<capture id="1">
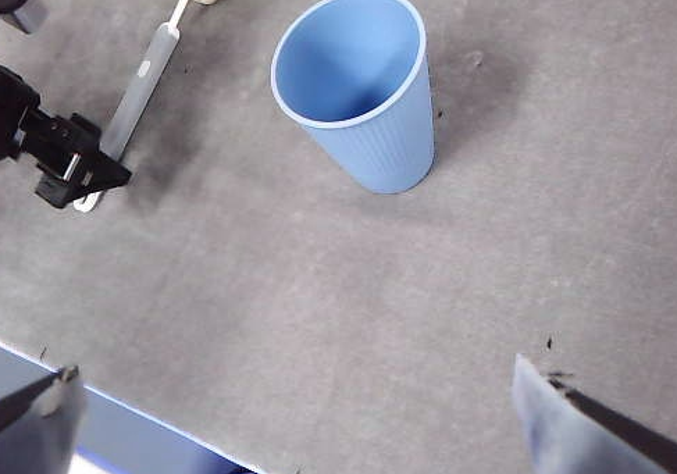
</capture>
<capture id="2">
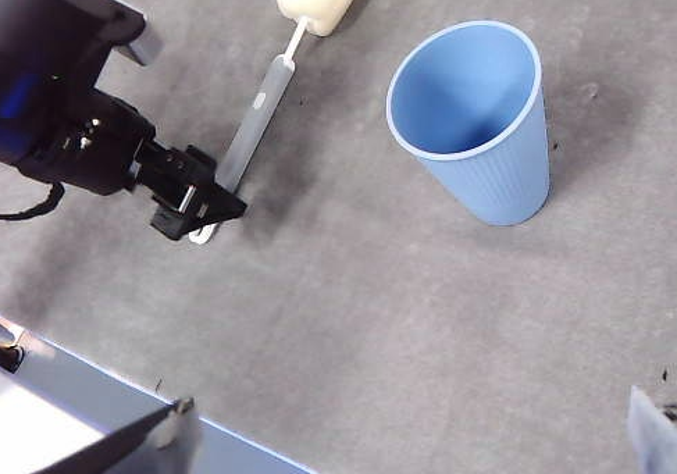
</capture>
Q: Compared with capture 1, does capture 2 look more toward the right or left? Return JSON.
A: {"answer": "left"}
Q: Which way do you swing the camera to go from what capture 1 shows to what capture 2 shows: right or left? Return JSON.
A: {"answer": "left"}
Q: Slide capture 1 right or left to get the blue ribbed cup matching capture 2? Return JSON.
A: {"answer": "right"}
